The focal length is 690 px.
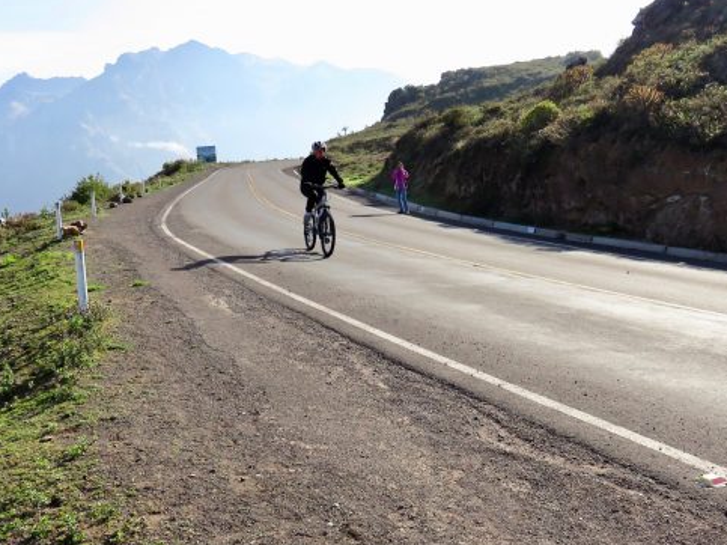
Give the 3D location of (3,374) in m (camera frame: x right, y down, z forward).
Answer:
(-3.95, 1.11, 7.39)

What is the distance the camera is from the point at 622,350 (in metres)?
7.32

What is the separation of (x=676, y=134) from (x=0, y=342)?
1734cm

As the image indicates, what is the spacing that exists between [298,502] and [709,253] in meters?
14.6

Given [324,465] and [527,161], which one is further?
[527,161]

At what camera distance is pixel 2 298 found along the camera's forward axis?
11798 mm

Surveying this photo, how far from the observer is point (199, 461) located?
4767 millimetres

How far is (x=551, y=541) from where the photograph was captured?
12.1 feet

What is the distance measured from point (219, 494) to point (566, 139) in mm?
20976

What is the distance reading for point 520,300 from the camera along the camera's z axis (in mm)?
9998

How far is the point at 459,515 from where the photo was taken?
13.0 feet

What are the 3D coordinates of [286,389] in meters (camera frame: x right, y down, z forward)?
(-0.71, 1.08, 6.29)

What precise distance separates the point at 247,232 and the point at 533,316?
12.0m

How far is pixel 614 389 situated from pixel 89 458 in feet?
14.2

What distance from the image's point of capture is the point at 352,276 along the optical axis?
39.8ft

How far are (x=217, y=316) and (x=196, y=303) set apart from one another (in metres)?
1.01

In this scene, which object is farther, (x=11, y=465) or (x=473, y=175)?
(x=473, y=175)

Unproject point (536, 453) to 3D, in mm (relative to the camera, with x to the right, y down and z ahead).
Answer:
(1197, 1258, 4775)

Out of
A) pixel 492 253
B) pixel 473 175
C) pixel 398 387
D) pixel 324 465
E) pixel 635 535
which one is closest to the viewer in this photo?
pixel 635 535

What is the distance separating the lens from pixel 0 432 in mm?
5834

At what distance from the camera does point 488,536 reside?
373 centimetres

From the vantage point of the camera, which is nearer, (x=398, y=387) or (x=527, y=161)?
(x=398, y=387)

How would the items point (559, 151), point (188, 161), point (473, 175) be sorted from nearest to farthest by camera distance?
point (559, 151) < point (473, 175) < point (188, 161)
